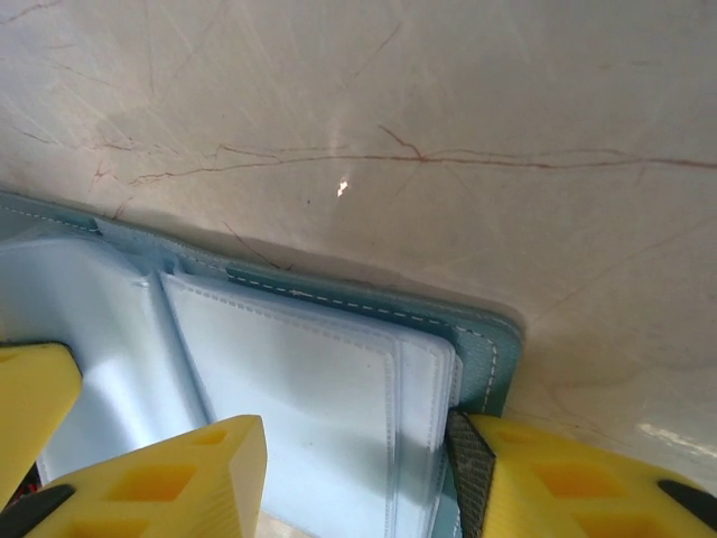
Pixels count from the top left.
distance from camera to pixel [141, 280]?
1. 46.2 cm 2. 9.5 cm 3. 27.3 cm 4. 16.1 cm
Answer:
2.
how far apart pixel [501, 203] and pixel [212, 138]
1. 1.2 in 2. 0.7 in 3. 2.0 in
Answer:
3.
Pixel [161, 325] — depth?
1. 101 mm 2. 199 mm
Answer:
1.
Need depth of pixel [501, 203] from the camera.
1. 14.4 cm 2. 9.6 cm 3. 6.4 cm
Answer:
3.
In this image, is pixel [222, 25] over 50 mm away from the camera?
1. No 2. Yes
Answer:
2.
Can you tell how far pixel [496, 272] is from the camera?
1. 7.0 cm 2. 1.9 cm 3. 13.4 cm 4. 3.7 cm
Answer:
1.
